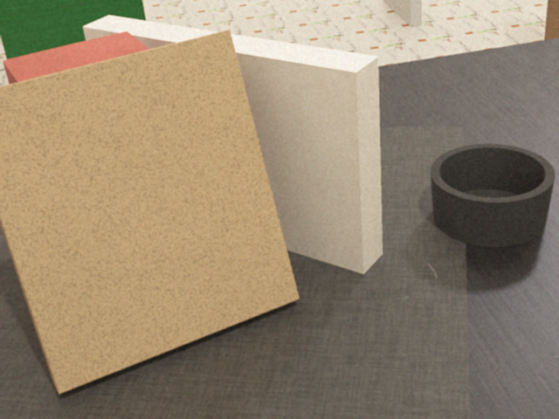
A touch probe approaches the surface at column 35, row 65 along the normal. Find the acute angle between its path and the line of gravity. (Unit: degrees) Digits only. 0
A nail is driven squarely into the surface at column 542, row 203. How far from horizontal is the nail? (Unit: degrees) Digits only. 5
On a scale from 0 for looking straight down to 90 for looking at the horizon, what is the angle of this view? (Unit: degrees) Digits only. 59
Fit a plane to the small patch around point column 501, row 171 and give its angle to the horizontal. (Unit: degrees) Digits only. 86
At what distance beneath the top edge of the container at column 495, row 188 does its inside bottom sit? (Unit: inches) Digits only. 1.0
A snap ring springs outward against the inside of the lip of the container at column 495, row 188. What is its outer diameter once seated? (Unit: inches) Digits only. 2.2
